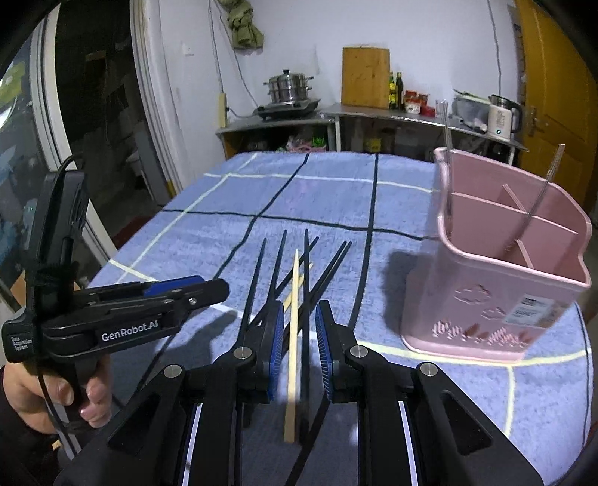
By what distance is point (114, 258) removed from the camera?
12.50 inches

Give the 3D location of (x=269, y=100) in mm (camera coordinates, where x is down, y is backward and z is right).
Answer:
(-1123, -1440, -209)

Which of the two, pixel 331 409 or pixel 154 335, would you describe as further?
pixel 331 409

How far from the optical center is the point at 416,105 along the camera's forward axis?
105.6 cm

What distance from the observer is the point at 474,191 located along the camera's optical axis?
148mm

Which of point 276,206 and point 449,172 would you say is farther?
point 276,206

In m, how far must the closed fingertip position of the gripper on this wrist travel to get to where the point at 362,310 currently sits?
0.097

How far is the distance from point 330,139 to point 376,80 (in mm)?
571

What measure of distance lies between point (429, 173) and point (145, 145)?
1.958 m

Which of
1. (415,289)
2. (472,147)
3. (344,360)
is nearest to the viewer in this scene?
(344,360)

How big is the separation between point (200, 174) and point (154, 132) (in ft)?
1.332

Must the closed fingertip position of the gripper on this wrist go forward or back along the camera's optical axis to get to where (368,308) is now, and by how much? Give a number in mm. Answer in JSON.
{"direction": "forward", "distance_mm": 75}

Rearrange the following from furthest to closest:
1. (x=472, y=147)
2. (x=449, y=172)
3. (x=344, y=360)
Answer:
(x=472, y=147) → (x=449, y=172) → (x=344, y=360)

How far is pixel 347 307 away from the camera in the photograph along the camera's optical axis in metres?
0.210

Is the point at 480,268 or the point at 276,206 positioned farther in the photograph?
the point at 276,206

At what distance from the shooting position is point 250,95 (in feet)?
4.632

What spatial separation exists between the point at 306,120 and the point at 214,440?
1.254m

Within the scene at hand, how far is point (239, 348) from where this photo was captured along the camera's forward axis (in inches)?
3.09

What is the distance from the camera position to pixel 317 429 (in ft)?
0.425

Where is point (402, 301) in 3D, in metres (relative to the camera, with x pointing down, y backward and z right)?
(0.049, -0.203, 0.102)

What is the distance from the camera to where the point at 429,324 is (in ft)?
0.480

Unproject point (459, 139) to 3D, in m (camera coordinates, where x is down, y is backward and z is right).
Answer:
(-0.700, -1.042, 1.014)

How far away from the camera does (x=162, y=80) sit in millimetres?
797

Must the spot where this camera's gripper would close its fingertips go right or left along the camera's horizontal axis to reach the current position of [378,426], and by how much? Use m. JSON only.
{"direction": "right", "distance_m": 0.021}

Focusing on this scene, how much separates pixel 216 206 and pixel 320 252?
0.735 ft

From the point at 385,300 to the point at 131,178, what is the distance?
12.106ft

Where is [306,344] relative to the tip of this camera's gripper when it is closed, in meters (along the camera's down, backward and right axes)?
(0.042, -0.056, 0.007)
